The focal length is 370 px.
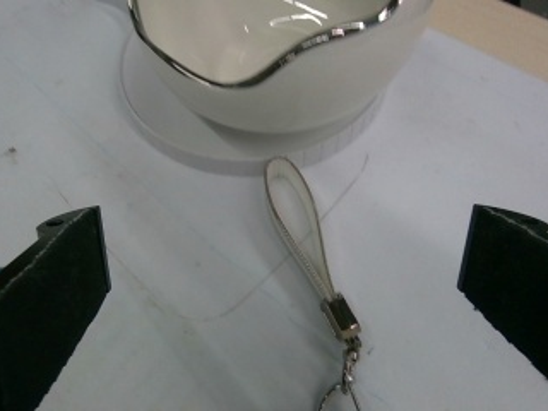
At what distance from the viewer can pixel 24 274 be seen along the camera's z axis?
0.194 feet

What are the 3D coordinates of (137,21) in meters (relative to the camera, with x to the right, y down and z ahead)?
(-0.060, -0.081, 0.158)

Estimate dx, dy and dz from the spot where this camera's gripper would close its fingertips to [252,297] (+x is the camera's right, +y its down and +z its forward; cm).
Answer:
(-0.9, 3.6, 6.1)

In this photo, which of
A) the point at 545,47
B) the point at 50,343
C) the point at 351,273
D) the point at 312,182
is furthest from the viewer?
the point at 545,47

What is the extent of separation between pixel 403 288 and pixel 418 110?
4.20 inches

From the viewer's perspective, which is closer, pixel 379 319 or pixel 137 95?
pixel 379 319

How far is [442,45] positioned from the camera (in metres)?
0.246

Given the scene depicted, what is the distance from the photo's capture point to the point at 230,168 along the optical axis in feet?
0.657

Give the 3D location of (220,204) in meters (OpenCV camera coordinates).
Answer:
(-0.029, 0.000, 0.195)

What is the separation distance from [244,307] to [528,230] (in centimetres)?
12.1

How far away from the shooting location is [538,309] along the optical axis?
0.076 metres

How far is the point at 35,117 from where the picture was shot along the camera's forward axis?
0.223 m

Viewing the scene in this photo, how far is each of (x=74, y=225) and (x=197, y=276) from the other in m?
0.107

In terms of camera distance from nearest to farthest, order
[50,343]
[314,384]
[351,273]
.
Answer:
[50,343], [314,384], [351,273]

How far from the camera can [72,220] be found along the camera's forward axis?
0.075 meters

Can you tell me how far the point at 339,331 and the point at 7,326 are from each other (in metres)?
0.127

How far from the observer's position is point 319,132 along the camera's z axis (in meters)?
0.198

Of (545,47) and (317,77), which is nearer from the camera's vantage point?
(317,77)

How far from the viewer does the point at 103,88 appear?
0.765ft

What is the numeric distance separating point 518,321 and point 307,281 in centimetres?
10.2

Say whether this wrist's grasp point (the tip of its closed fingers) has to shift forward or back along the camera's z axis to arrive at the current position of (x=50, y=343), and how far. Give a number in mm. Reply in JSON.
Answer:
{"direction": "back", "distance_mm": 48}

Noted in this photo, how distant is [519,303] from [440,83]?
185mm

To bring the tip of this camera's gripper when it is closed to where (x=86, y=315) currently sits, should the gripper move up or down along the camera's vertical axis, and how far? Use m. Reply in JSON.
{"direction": "down", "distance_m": 0.017}

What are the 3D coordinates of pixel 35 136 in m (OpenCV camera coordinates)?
(-0.147, -0.043, 0.217)

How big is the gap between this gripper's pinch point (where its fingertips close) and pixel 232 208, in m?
0.084

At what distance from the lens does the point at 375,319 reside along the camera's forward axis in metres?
0.169

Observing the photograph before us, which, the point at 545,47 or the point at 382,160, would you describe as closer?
the point at 382,160
